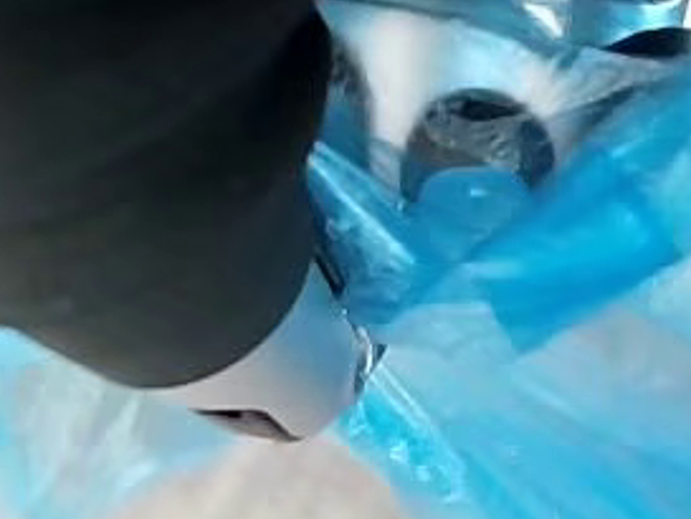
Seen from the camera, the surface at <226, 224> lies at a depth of 2.7 inches.
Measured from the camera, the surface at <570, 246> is 5.1 inches away.
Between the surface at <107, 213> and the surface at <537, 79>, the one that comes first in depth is the surface at <107, 213>.
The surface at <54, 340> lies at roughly 3.0 inches from the camera.
